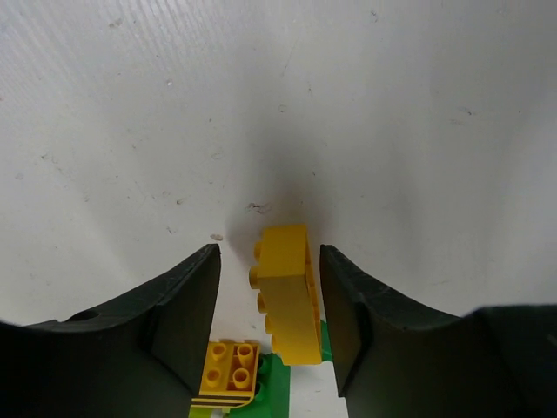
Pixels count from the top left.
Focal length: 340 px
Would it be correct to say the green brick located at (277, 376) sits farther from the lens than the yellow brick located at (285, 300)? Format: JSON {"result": "yes"}
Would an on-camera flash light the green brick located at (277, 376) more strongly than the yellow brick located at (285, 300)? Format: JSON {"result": "no"}
